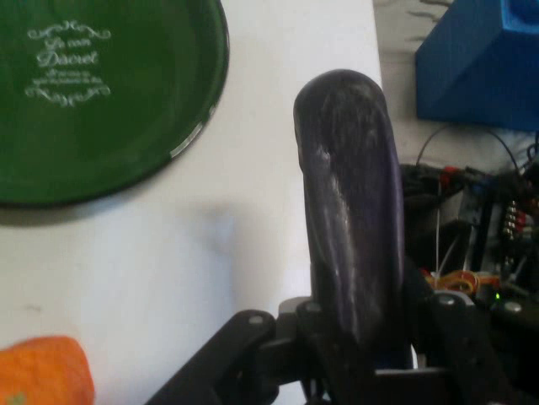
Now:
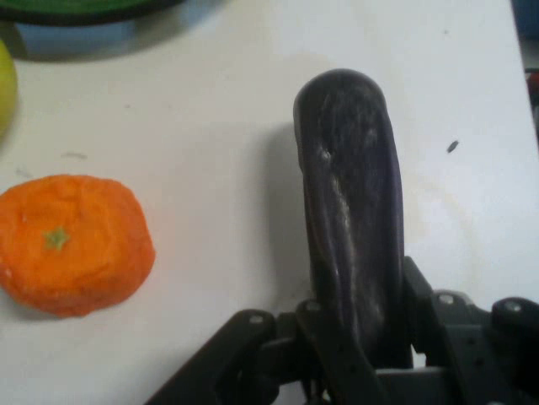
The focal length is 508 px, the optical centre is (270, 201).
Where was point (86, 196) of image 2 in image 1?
[41, 368]
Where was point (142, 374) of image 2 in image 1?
out of view
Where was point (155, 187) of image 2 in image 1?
[98, 336]
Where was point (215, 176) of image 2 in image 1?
[148, 325]
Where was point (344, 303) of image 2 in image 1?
moved
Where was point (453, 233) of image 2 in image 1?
hidden
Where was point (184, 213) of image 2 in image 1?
[121, 359]
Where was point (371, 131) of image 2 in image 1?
moved
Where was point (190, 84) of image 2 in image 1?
[131, 246]
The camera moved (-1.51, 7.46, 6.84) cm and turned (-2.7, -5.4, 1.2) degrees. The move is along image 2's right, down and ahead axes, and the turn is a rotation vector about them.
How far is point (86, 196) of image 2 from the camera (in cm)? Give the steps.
In image 1: (41, 368)
Lens distortion: small
Corrected for the turn = (41, 368) rotated by (2.7, 5.4, -1.2) degrees = (102, 340)
Parallax in y = 340 − 196 = 144 px
Pixels from centre = 340 − 201 = 139 px
Depth = (focal length × move down − pixels from centre × move ahead) / parallax = (508 × 7.46 − 139 × 6.84) / 144 = (3789.68 − 950.76) / 144 = 2838.92 / 144 = 19.7 cm
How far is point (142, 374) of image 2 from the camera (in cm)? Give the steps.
In image 1: out of view, so can't triangulate
Depth by eye ≈ 22.9 cm
